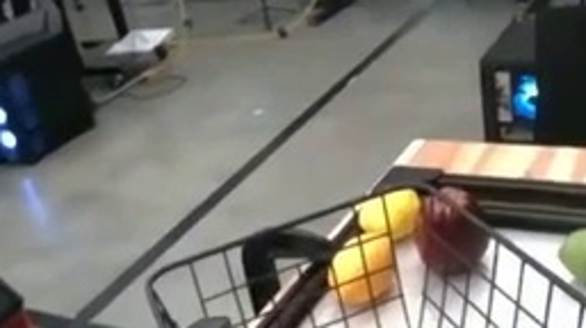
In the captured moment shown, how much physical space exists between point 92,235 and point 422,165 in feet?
7.06

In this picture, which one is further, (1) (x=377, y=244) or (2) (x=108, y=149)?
(2) (x=108, y=149)

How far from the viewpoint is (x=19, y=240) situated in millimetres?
2879

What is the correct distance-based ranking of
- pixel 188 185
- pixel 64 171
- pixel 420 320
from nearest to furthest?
pixel 420 320, pixel 188 185, pixel 64 171

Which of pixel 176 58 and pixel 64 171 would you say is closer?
pixel 64 171

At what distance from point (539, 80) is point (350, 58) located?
2.34 m

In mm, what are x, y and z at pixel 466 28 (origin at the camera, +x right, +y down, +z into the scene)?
(1007, -776, 4274)

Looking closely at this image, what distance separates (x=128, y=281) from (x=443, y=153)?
1.76 m

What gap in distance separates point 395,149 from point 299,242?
2342 mm

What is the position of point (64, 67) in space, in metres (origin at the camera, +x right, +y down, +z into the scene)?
(-1.094, -0.460, 3.700)

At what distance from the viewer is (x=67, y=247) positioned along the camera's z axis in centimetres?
274.8

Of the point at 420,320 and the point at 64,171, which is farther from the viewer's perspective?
the point at 64,171

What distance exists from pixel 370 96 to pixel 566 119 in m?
1.74

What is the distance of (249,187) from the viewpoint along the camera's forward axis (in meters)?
2.93

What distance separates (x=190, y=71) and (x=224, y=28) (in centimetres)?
84.5

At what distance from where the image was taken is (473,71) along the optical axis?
365.3 centimetres

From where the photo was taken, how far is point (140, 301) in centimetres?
232.4

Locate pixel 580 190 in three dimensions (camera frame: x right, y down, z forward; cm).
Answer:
(28.8, 2.6, 72.1)

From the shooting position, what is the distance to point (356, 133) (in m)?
3.22

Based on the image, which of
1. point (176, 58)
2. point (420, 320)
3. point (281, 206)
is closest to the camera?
point (420, 320)

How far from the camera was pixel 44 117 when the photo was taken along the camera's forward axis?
3.60 m

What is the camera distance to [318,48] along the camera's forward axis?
174.50 inches

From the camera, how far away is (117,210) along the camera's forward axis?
2.95 meters
